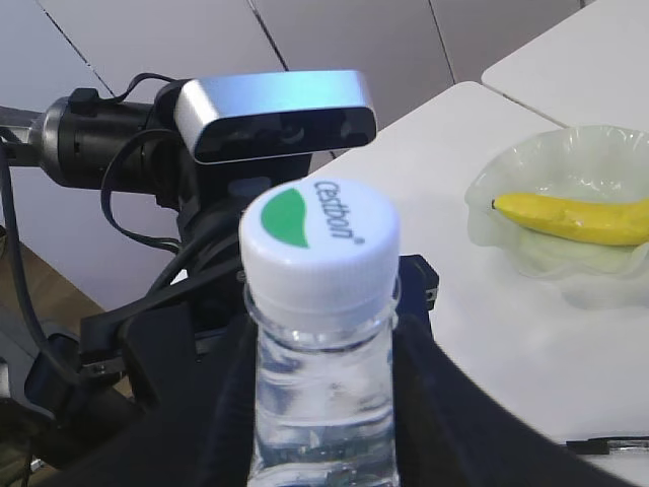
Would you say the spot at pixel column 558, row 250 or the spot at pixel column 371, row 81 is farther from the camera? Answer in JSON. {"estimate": "spot at pixel column 371, row 81"}
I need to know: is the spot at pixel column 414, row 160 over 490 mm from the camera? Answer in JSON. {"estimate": true}
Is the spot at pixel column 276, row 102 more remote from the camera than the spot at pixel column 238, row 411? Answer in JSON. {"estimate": true}
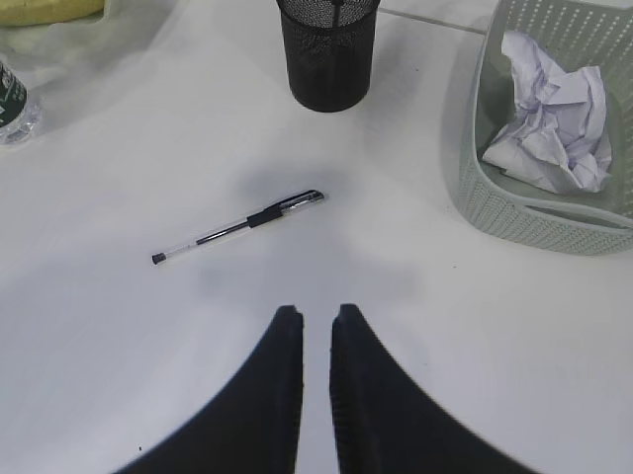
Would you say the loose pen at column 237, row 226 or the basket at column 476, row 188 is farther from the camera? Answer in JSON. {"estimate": "loose pen"}
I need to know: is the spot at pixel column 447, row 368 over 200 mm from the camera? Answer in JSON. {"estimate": true}
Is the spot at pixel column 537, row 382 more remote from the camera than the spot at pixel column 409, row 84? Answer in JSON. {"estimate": false}
